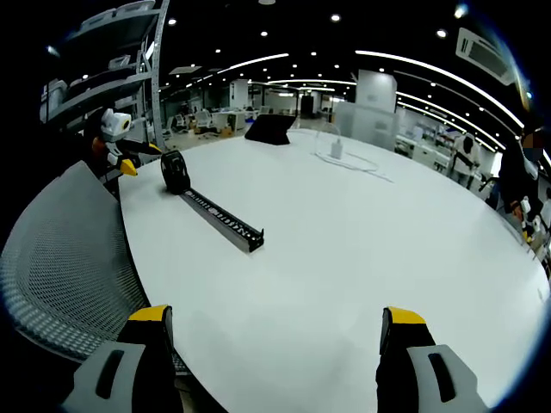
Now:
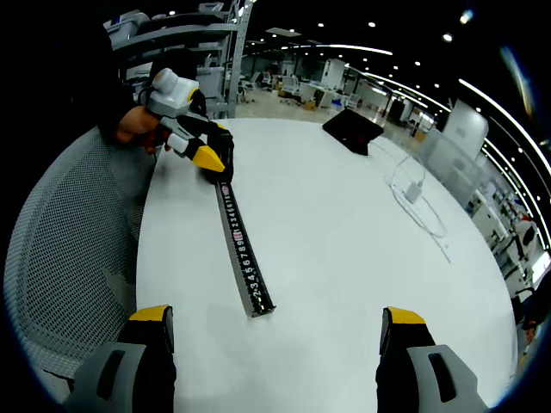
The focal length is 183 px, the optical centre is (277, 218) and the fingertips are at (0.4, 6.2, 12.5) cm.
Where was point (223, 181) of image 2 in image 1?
[184, 188]
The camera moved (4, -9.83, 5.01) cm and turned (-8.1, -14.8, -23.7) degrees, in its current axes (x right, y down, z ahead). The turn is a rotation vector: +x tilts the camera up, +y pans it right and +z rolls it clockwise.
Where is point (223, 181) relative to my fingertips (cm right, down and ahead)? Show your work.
Same point in image 1: (184, 188)
Lens distortion: too large to triangulate
Depth ≈ 30.1 cm
Right of the camera ≈ -9.3 cm
Down from the camera ≈ -6.5 cm
From the fingertips = (right, down, depth) − fingertips = (-9.3, -6.5, 30.1) − (0.4, 6.2, 12.5) = (-9.7, -12.7, 17.6) cm
Between the fingers? no
